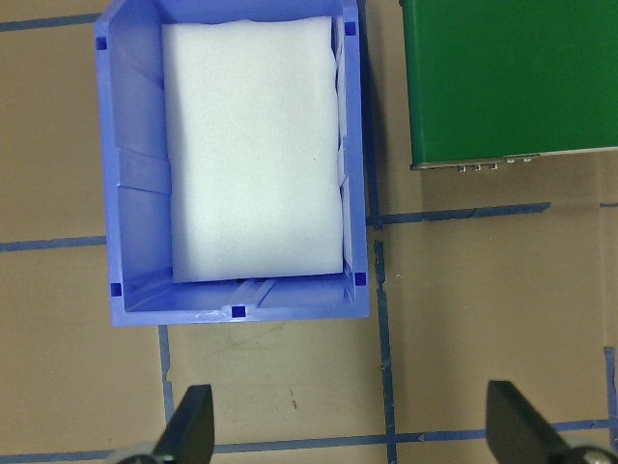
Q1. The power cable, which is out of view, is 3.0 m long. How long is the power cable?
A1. The power cable is 3.0 m long.

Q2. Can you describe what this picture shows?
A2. A top-down view of a blue plastic bin with a white pad in it, beside a green box-like object, on a brown surface marked with blue tape lines, with dark gripper fingers at the bottom edge.

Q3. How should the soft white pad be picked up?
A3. Pinch it gently by an edge

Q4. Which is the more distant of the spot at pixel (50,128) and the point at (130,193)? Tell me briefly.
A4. The spot at pixel (50,128) is farther.

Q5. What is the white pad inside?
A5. A blue plastic bin

